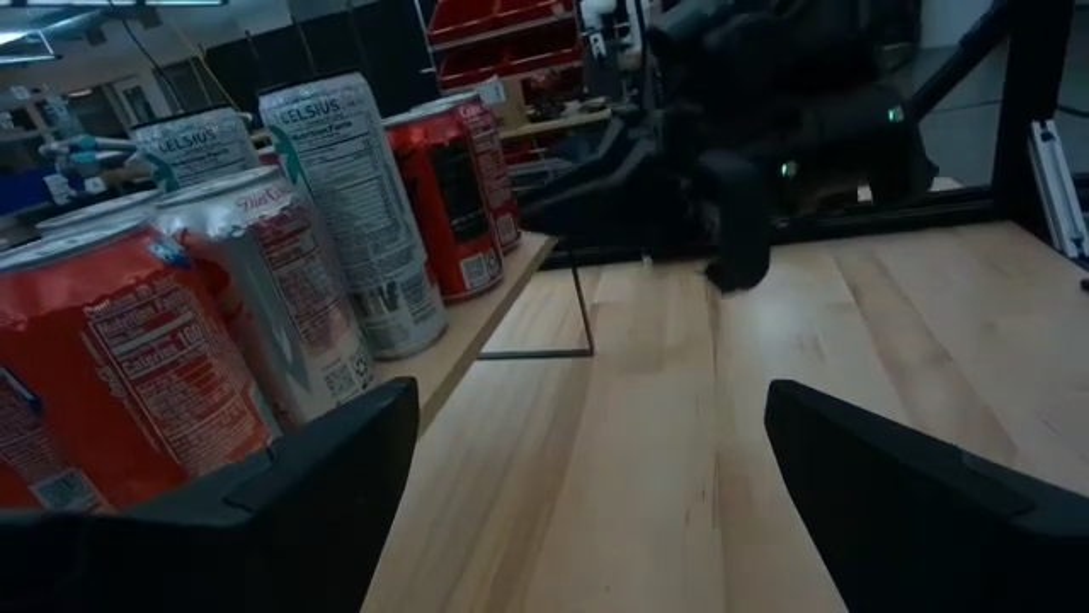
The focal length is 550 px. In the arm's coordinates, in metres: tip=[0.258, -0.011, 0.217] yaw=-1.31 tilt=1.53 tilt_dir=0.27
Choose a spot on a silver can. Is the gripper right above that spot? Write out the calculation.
Silver can: at (194, 145)
Spot straight below the gripper: below the picture
Gap right in the picture ~ -0.196 m
Gap up in the picture ~ 0.217 m
Picture right, in the arm's axes = (cos(yaw), sin(yaw)) = (cos(-1.31), sin(-1.31)) = (0.258, -0.966)
Picture up, in the arm's axes = (-sin(yaw), cos(yaw)) = (0.966, 0.258)
Move = gap right * picture right + gap up * picture up = -0.196 * (0.258, -0.966) + 0.217 * (0.966, 0.258) = (0.159, 0.245) m
New position = tip + move = (0.258, -0.011) + (0.159, 0.245) = (0.417, 0.234) m
Length of the move = sqrt(0.159**2 + 0.245**2) = 0.292 m
Lined up (within 0.02 m)? 0.292 >= 0.02, so no
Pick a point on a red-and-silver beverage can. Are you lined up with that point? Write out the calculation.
Red-and-silver beverage can: at (119, 351)
Spot straight below the gripper: below the picture
Gap right in the picture ~ -0.152 m
Gap up in the picture ~ 0.066 m
Picture right, in the arm's axes = (cos(yaw), sin(yaw)) = (cos(-1.31), sin(-1.31)) = (0.258, -0.966)
Picture up, in the arm's axes = (-sin(yaw), cos(yaw)) = (0.966, 0.258)
Move = gap right * picture right + gap up * picture up = -0.152 * (0.258, -0.966) + 0.066 * (0.966, 0.258) = (0.025, 0.164) m
New position = tip + move = (0.258, -0.011) + (0.025, 0.164) = (0.283, 0.153) m
Length of the move = sqrt(0.025**2 + 0.164**2) = 0.166 m
Lined up (within 0.02 m)? 0.166 >= 0.02, so no
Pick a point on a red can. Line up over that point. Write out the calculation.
Red can: at (482, 143)
Spot straight below the gripper: below the picture
Gap right in the picture ~ -0.053 m
Gap up in the picture ~ 0.315 m
Picture right, in the arm's axes = (cos(yaw), sin(yaw)) = (cos(-1.31), sin(-1.31)) = (0.258, -0.966)
Picture up, in the arm's axes = (-sin(yaw), cos(yaw)) = (0.966, 0.258)
Move = gap right * picture right + gap up * picture up = -0.053 * (0.258, -0.966) + 0.315 * (0.966, 0.258) = (0.291, 0.132) m
New position = tip + move = (0.258, -0.011) + (0.291, 0.132) = (0.549, 0.121) m
Length of the move = sqrt(0.291**2 + 0.132**2) = 0.320 m
Lined up before moving (within 0.02 m)? 0.320 >= 0.02, so no
